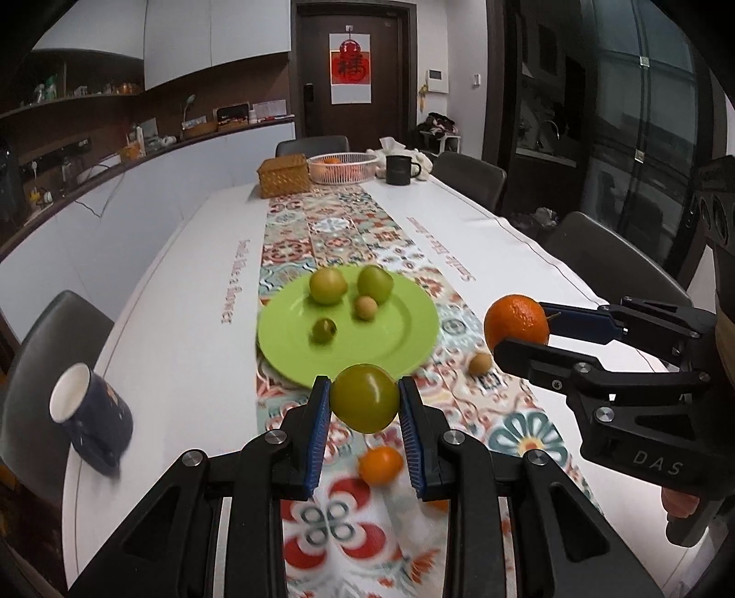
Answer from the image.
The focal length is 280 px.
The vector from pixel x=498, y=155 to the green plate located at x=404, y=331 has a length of 1.9 meters.
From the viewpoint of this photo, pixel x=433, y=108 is 1.8 meters away.
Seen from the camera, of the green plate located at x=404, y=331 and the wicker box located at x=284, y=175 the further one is the wicker box.
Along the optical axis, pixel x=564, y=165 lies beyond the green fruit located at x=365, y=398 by 1.7 meters.
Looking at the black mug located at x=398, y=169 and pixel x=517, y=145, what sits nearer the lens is the black mug located at x=398, y=169.
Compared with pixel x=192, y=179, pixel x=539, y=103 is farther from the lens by 0.3 meters.
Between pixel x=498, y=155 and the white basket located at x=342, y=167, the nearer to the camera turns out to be the white basket located at x=342, y=167.
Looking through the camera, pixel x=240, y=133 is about 1.4 meters away.
